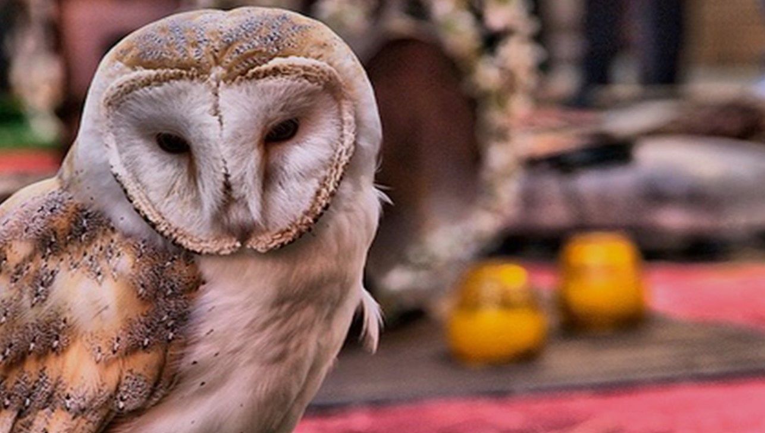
The round yellow object @ <495, 315> width? -> ~0.07 m.
Let me know the depth of the round yellow object @ <495, 315>. -> ~1.30 m.
